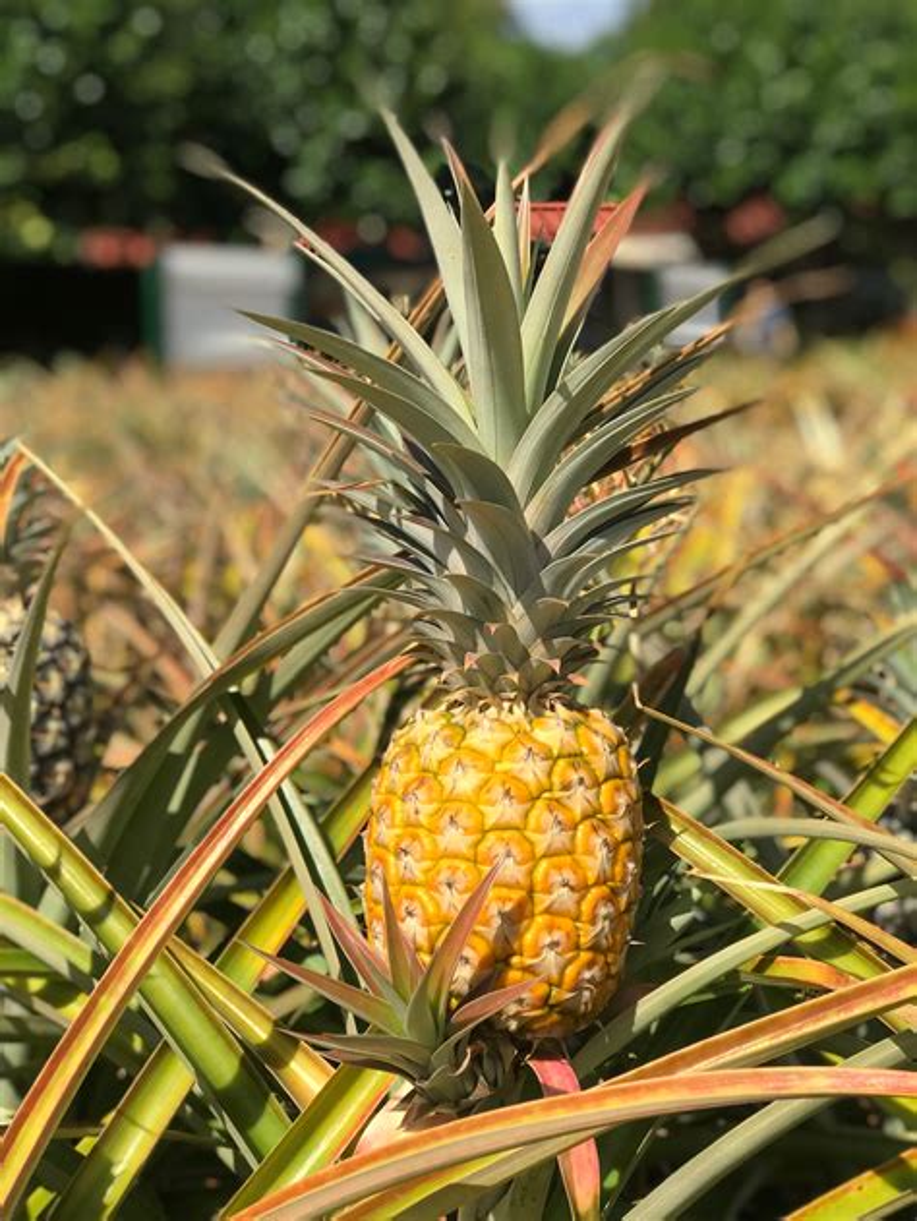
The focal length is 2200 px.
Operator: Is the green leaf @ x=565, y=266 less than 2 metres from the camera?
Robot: Yep
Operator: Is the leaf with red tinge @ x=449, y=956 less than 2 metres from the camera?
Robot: Yep
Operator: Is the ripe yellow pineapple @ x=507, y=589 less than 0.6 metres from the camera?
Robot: Nope
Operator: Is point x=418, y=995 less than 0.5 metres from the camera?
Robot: Nope
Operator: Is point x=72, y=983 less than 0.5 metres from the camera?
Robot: Nope
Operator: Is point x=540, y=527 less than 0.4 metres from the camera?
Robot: Nope
